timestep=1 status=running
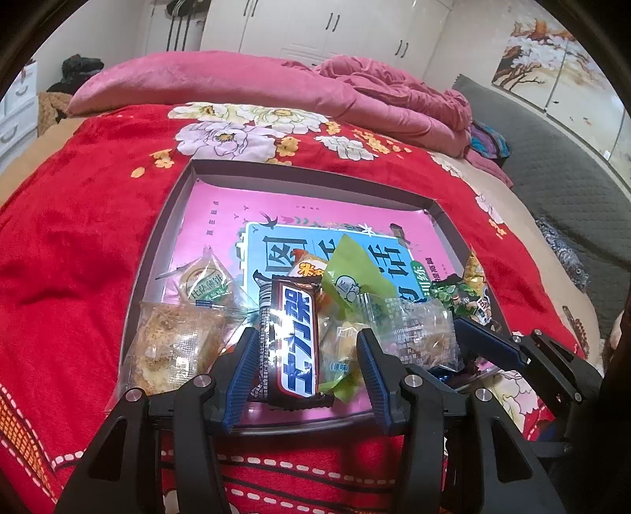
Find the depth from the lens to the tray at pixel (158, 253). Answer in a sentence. Its depth is about 14.7 cm.
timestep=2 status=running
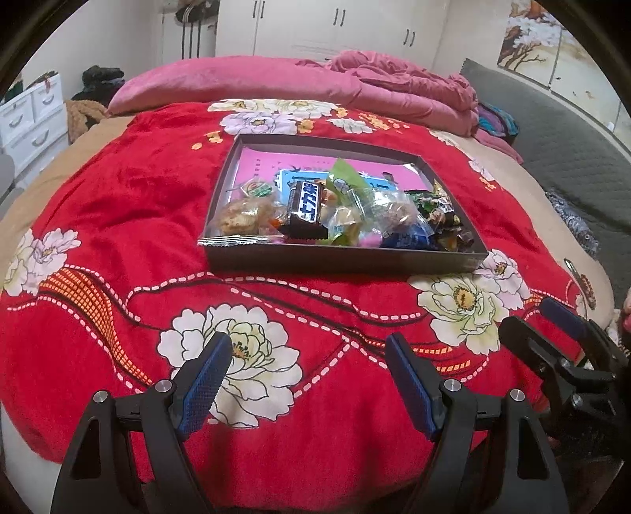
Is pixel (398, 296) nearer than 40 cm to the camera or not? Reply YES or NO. YES
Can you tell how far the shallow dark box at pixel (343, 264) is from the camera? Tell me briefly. Looks like 21.0 cm.
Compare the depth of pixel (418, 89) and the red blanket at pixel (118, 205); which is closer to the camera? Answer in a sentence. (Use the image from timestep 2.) The red blanket at pixel (118, 205) is nearer.
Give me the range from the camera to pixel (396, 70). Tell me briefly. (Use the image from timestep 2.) Roughly 70.8 cm.
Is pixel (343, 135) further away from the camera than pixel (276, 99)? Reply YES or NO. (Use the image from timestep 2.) NO
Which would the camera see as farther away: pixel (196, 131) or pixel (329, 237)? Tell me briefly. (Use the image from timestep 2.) Pixel (196, 131), I'd say.
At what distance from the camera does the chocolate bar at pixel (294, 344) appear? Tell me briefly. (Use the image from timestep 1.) 10.7 cm from the camera.
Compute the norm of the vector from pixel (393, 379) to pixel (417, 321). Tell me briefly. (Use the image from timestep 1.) roughly 5.7 cm
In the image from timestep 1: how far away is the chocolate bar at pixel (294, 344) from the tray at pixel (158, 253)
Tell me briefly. Close to 11.7 cm.
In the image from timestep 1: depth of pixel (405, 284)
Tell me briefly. Around 21.5 cm.
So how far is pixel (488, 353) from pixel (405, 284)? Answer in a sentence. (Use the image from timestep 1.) That's roughly 10.7 cm.
